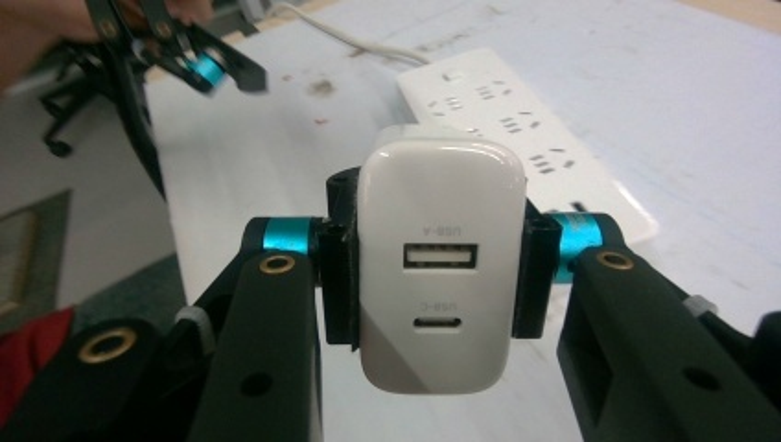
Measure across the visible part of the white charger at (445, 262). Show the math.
True span ≈ 3.4 cm
Edges: (360, 255), (516, 268)
Apparent span = sqrt((516 - 360)^2 + (268 - 255)^2) = 157 px
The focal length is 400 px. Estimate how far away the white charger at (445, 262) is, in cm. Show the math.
Depth = focal length * true span / apparent span = 400 * 3.4 / 157 = 8.7 cm
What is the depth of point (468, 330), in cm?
9.1
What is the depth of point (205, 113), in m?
0.408
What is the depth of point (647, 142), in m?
0.277
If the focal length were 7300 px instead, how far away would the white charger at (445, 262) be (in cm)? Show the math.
Depth = focal length * true span / apparent span = 7300 * 3.4 / 157 = 158.1 cm
